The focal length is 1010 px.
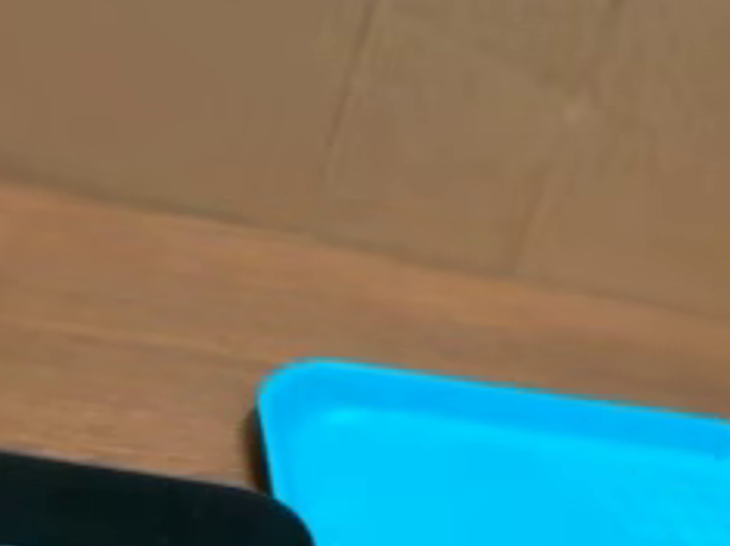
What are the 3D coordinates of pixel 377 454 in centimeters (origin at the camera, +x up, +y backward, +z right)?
(-7.9, -43.4, 0.5)

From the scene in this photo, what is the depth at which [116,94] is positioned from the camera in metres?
0.58

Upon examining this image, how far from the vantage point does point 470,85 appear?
0.62 metres

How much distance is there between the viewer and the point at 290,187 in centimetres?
62.4

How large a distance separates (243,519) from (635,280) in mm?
454

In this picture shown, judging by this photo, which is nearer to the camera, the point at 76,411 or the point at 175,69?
the point at 76,411

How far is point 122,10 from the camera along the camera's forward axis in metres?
0.56

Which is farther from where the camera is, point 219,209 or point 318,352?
point 219,209

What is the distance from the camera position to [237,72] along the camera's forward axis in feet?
1.93

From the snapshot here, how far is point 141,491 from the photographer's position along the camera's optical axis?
12.29 inches

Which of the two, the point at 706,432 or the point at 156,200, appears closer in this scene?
the point at 706,432

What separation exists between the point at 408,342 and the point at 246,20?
20.2 centimetres

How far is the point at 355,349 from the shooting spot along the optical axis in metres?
0.52

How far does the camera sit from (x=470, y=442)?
46.6cm

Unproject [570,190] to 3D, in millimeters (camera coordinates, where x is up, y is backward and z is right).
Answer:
(52, -666, 131)

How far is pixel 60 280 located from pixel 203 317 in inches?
2.85

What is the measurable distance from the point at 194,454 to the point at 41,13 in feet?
0.92

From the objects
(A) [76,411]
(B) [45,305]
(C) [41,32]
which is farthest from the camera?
(C) [41,32]

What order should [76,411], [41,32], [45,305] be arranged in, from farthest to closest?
[41,32] > [45,305] > [76,411]

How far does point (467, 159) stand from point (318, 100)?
0.10 meters

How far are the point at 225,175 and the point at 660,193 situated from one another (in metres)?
0.29

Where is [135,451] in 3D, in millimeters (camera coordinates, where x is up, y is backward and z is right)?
(-71, -392, -91)

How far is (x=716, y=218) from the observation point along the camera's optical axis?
2.292 ft
